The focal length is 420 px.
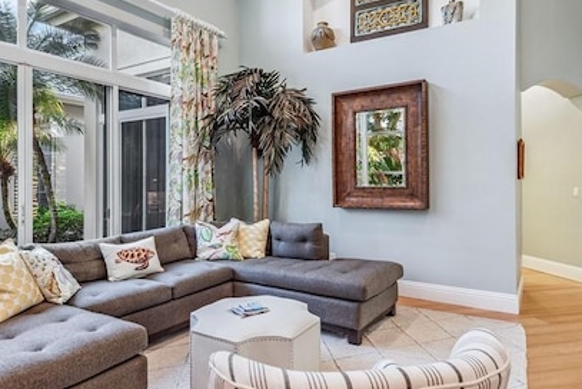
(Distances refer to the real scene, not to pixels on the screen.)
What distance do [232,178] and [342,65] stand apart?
78.7 inches

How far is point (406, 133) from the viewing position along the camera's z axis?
440cm

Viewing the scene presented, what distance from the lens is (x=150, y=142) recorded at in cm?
478

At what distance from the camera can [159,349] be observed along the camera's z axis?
3107 mm

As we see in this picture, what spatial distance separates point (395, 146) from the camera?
449cm

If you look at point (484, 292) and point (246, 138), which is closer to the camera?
point (484, 292)

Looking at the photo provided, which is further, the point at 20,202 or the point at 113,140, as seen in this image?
the point at 113,140

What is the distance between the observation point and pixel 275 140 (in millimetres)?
4700

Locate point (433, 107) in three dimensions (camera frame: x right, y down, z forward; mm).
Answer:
(1454, -887, 4316)

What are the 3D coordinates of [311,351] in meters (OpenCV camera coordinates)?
(0.12, 0.91, 2.52)

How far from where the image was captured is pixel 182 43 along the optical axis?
4602 mm

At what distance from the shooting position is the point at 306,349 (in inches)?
97.3

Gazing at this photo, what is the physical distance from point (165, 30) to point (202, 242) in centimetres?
240

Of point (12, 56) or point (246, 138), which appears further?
point (246, 138)

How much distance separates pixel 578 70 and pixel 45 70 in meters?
5.56

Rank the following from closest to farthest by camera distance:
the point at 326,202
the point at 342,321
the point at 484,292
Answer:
the point at 342,321 → the point at 484,292 → the point at 326,202

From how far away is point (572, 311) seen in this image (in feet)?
13.4

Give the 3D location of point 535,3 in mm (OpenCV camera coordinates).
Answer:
(2660, -2083, 4584)

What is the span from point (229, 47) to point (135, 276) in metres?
3.33

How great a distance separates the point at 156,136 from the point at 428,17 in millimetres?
3264

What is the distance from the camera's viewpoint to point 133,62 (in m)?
4.48

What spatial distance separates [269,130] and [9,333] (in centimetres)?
312

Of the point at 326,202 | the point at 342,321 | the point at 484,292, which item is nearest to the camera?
the point at 342,321
